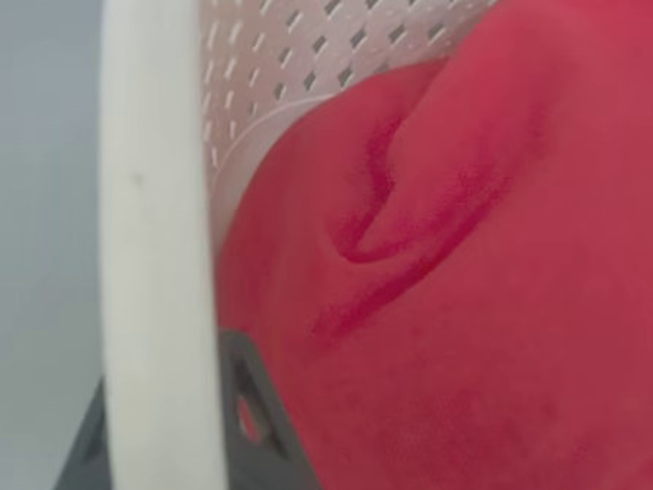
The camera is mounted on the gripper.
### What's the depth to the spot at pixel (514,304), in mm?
170 mm.

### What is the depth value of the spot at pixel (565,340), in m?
0.168 m.

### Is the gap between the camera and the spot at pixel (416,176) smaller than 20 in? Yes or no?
Yes.

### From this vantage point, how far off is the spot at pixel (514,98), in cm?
18.2 cm.

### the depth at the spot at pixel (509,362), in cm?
16.9 cm.

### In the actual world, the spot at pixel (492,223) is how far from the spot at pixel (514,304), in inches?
0.8 in.

